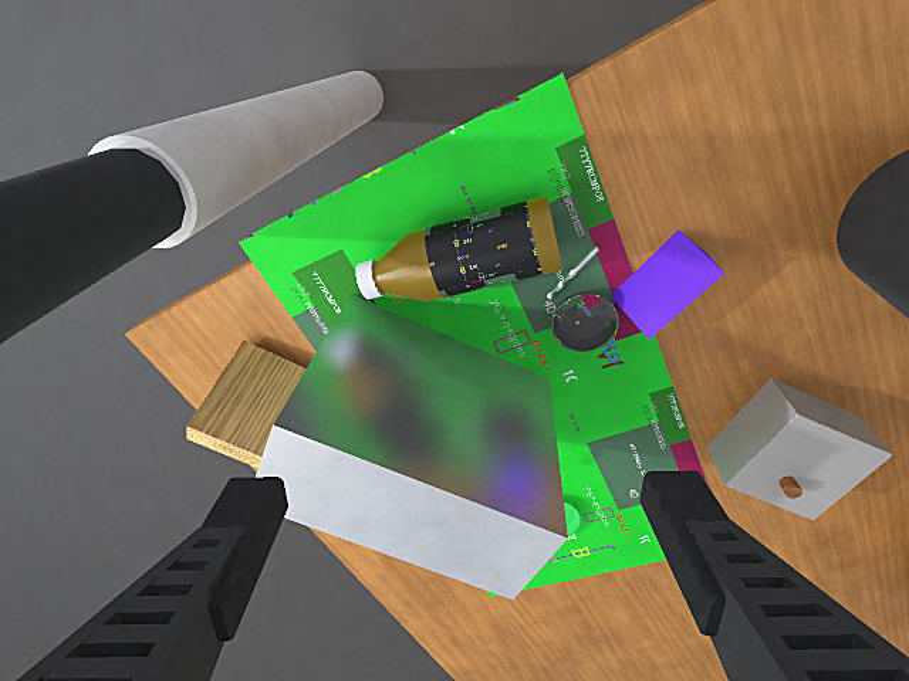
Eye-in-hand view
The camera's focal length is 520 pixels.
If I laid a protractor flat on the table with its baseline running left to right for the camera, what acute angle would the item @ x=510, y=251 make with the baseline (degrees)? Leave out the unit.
17
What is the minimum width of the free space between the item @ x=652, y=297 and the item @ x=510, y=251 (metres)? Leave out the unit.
0.06
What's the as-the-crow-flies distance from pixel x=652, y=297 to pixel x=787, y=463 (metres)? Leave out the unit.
0.20
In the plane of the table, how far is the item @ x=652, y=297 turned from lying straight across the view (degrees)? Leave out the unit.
54
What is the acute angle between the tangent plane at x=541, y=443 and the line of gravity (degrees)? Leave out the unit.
0
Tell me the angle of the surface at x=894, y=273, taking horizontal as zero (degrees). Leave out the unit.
88
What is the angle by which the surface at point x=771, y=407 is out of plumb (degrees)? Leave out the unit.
0
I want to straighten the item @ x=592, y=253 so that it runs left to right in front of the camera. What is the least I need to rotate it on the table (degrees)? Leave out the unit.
53
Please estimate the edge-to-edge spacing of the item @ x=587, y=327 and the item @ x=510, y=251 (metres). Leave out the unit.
0.04
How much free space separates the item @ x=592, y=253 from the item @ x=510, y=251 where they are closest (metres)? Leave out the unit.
0.02
